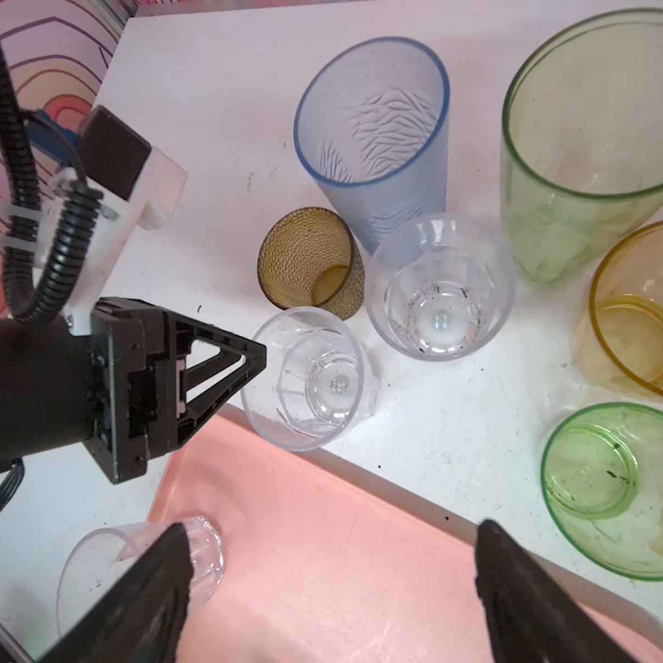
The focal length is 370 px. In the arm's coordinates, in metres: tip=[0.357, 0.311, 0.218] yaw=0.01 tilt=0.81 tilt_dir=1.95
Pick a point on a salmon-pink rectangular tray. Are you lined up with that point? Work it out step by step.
Salmon-pink rectangular tray: at (345, 581)
Spot straight below the gripper: (418, 474)
Error right in the picture ~ -0.058 m
Error up in the picture ~ -0.071 m
Picture right, in the arm's axes = (cos(yaw), sin(yaw)) = (cos(0.01), sin(0.01)) = (1.000, 0.010)
Picture up, in the arm's axes = (-sin(yaw), cos(yaw)) = (-0.010, 1.000)
Move = error right * picture right + error up * picture up = -0.058 * (1.000, 0.010) + (-0.071) * (-0.010, 1.000) = (-0.057, -0.072) m
Goal = tip + move = (0.357, 0.311) + (-0.057, -0.072) = (0.300, 0.239) m
Distance to move = sqrt((-0.057)**2 + (-0.072)**2) = 0.092 m
Lined up (within 0.02 m)? 0.092 >= 0.02, so no
